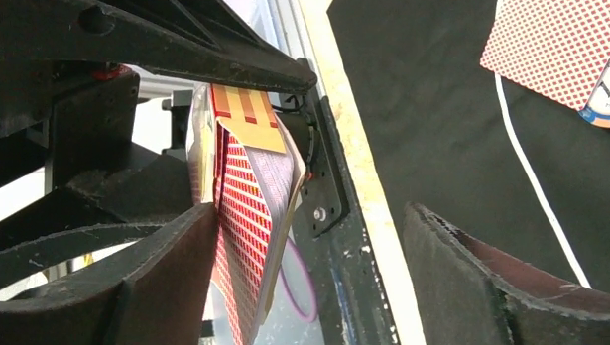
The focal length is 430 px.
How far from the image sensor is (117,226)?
17.3 cm

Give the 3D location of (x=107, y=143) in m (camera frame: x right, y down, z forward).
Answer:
(-0.090, -0.013, 0.198)

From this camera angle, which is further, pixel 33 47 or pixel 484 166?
pixel 484 166

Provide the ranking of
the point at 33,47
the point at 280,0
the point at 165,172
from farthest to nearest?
the point at 280,0 → the point at 165,172 → the point at 33,47

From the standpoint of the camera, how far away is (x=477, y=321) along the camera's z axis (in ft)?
0.273

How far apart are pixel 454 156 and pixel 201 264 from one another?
223mm

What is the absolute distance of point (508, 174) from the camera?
26.0 cm

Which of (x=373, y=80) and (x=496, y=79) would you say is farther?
(x=373, y=80)

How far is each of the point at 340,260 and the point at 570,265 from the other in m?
0.228

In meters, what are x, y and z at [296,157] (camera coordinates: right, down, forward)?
(-0.002, -0.004, 0.124)

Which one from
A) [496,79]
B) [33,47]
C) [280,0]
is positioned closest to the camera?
[33,47]

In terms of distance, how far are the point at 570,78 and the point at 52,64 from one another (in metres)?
0.232

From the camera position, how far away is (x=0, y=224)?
158mm

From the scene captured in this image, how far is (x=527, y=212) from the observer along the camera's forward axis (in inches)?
9.77

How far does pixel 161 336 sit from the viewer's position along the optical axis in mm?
94

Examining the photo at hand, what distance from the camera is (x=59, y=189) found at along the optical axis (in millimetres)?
179

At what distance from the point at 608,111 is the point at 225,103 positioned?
7.00 inches

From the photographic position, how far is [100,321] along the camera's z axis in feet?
0.220

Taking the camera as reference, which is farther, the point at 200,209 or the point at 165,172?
the point at 165,172

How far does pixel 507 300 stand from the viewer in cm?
7.1

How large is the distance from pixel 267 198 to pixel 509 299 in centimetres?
5.9

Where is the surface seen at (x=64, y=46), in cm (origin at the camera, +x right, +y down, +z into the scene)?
(-6.7, -3.6, 12.0)

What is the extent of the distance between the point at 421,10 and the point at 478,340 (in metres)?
0.300
